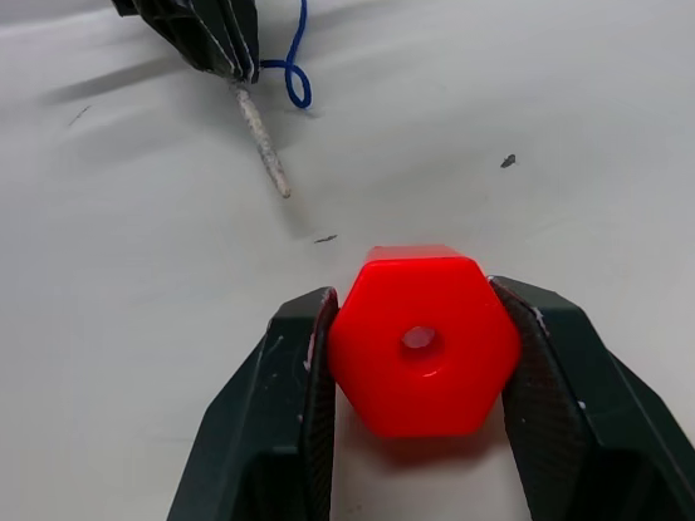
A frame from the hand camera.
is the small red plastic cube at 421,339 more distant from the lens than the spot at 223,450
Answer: Yes
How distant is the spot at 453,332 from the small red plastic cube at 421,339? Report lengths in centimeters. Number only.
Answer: 0.6
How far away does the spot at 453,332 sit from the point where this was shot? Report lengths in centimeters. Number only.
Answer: 7.9
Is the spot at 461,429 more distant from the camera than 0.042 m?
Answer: Yes
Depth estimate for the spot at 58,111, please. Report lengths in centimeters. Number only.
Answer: 18.1
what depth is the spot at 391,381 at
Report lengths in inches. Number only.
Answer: 3.2
